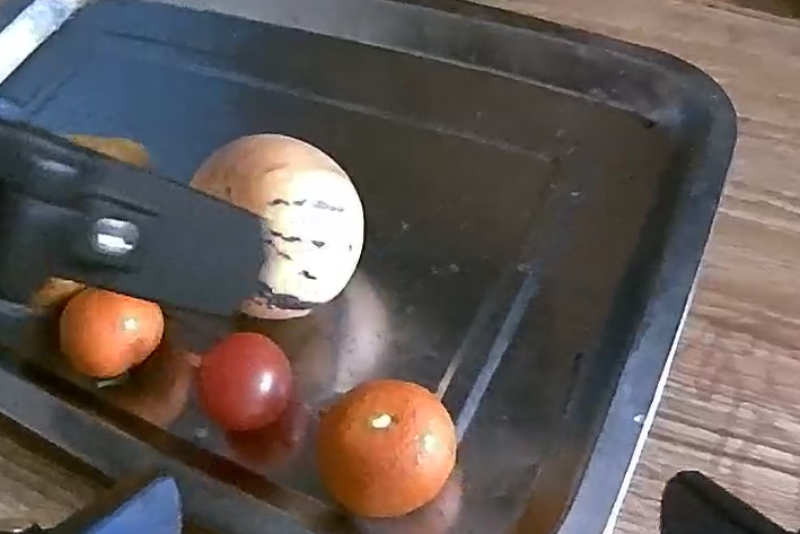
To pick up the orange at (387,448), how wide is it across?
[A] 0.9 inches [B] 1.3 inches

[B] 1.3 inches

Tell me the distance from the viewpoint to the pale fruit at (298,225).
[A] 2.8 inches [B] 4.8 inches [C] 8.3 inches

[C] 8.3 inches

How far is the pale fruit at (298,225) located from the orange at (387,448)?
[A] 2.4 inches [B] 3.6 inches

[A] 2.4 inches

